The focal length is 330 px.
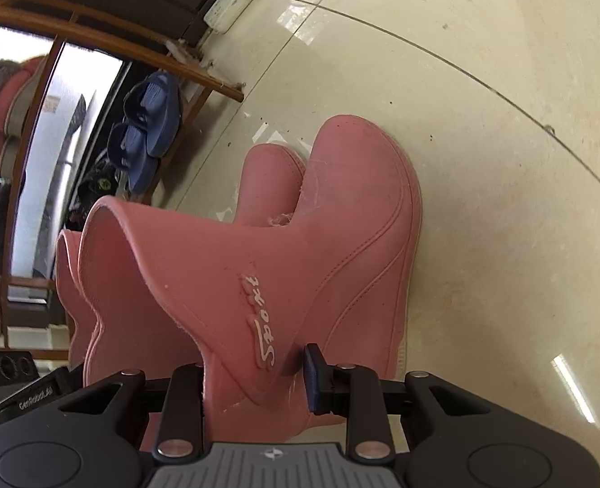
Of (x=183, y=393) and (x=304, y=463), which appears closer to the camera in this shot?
(x=304, y=463)

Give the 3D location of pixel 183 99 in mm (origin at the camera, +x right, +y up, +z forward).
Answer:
(-147, 191, 386)

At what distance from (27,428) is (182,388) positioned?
0.041 meters

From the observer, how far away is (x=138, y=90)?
0.441 m

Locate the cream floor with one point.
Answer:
(510, 192)

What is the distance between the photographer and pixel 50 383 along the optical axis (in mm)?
182

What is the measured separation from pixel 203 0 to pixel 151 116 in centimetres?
26.4

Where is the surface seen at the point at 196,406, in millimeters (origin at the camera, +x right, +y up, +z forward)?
(-23, -37, 67)

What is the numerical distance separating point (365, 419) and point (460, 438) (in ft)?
0.071

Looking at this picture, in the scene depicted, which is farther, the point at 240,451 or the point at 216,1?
the point at 216,1

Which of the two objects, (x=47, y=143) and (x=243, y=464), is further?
(x=47, y=143)

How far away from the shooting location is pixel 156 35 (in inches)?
17.71

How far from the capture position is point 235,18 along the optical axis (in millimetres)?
450

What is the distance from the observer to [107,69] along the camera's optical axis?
511 millimetres

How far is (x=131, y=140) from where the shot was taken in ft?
1.502

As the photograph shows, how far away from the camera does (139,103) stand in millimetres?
448

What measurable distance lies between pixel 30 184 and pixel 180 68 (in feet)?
1.731

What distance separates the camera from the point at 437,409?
66 millimetres
